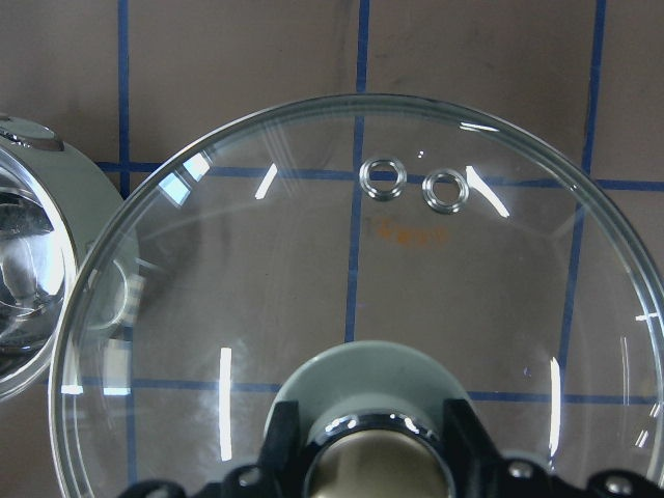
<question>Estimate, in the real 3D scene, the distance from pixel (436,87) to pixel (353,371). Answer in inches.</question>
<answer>Approximately 16.0 in.</answer>
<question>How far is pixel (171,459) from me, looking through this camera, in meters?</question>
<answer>Estimated at 0.220 m.</answer>
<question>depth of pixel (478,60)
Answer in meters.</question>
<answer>Maybe 0.484 m.</answer>
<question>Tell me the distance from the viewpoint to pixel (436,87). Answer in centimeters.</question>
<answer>48.8 cm or so.</answer>
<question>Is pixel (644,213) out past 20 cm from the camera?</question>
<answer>Yes.</answer>
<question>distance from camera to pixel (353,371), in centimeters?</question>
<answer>Depth: 14.6 cm.</answer>
